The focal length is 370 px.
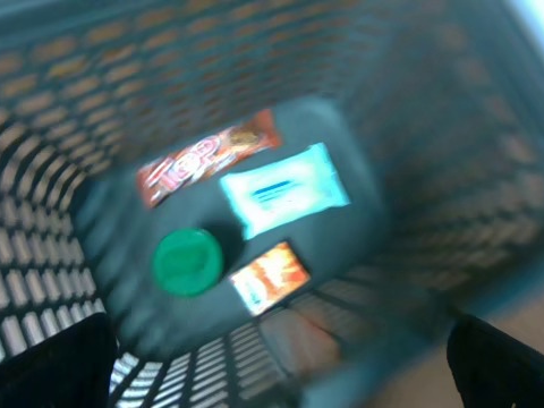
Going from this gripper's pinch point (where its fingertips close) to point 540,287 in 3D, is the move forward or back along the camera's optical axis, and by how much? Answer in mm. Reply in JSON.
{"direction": "forward", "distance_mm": 120}

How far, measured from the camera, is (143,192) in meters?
0.450

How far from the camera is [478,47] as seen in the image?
28.0cm

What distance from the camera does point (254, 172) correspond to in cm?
45.9

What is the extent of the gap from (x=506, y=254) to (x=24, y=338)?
35.9 cm

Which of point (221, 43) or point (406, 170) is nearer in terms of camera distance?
point (221, 43)

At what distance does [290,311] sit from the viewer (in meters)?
0.379

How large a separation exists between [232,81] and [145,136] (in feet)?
0.375

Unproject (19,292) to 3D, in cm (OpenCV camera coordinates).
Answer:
(-19.5, 6.9, 28.6)

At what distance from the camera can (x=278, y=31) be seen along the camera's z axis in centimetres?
35.2

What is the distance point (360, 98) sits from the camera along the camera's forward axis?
440 millimetres

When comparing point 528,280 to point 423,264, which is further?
point 423,264

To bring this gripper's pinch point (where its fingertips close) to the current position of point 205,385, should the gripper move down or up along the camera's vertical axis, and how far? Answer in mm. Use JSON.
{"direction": "down", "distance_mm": 110}

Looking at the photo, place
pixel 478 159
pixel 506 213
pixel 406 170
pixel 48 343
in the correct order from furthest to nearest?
pixel 406 170 > pixel 478 159 > pixel 506 213 > pixel 48 343

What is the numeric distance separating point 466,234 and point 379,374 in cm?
19.5

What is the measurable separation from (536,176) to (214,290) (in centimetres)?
33.6

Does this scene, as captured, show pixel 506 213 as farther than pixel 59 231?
No

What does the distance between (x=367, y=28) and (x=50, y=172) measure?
34.7cm

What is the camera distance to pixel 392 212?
46.5 centimetres

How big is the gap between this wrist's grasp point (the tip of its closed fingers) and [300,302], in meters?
0.312

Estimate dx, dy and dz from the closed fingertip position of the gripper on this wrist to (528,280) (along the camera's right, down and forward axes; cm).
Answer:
(15.6, 1.3, 12.4)

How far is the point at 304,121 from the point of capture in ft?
1.623

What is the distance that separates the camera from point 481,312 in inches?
8.38

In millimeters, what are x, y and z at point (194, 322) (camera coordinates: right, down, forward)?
(-89, 136, 423)

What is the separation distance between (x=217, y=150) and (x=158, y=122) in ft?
0.279

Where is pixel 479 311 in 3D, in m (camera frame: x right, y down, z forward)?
(0.123, 0.063, 0.213)

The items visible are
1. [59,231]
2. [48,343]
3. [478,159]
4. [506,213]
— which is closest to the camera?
[48,343]
